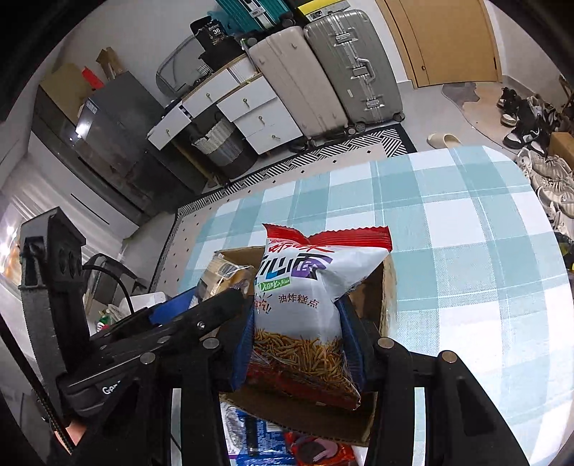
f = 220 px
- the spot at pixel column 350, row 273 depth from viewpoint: 4.4in
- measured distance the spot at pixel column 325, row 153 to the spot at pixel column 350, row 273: 53.6in
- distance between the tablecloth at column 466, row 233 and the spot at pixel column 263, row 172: 59.5in
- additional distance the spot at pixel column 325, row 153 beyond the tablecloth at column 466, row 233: 42.7in
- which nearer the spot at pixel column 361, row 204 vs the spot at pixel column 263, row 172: the spot at pixel column 361, row 204
